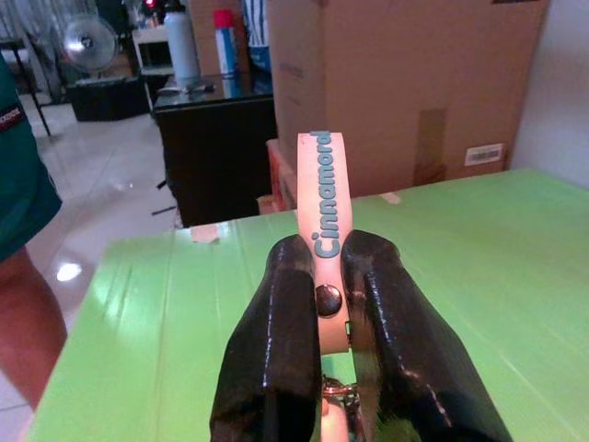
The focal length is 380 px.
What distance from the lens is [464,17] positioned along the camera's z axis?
1.599 feet

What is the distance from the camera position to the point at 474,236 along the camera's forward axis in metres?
0.43

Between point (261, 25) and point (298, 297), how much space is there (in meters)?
1.13

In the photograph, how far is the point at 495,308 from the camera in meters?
0.32

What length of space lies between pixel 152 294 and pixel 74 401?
119 mm

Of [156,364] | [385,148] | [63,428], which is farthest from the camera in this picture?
[385,148]

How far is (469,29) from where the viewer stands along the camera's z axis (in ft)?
1.63

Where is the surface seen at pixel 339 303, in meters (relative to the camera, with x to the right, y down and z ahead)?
(0.011, 0.019, 0.091)

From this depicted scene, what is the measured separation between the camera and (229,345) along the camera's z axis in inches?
2.64

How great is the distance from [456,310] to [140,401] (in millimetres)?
264

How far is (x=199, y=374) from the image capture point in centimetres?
28.3

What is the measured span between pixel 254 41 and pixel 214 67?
169 mm

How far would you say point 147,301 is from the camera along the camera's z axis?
0.36 meters

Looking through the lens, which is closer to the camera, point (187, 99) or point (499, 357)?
point (499, 357)

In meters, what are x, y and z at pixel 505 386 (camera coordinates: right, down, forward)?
(0.145, 0.111, 0.256)

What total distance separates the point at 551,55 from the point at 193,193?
30.57 inches

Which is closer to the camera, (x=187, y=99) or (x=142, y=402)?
(x=142, y=402)

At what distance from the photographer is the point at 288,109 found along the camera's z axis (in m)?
0.71

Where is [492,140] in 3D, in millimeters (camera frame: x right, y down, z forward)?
(318, -137, 595)

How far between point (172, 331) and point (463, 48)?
20.15 inches

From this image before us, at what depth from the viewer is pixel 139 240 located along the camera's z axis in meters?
0.47

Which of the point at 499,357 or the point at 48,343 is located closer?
the point at 499,357

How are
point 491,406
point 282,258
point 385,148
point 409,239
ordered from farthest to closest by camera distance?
point 385,148, point 409,239, point 282,258, point 491,406
